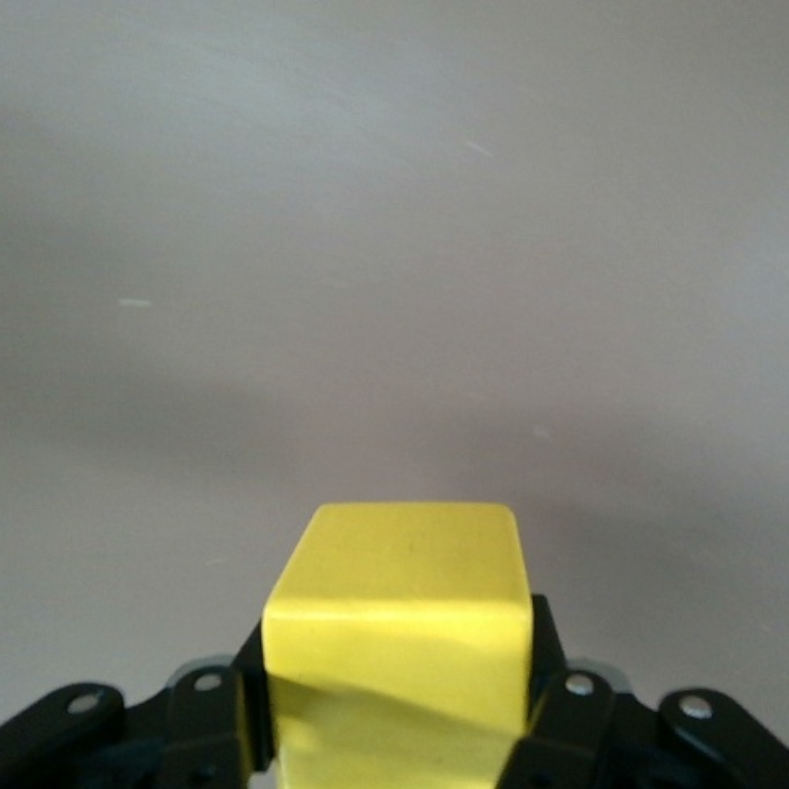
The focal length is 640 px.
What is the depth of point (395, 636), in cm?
12.2
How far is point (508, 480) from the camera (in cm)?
34.1
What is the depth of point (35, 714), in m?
0.103
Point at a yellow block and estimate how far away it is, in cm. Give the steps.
Location: (396, 612)
Edge pixels: (263, 645), (530, 645)
Size in the image = 530 - 263 = 267 px
Actual size ≈ 5.1 cm
Depth = focal length * actual size / size in the image = 640 * 5.1 / 267 = 12.2 cm
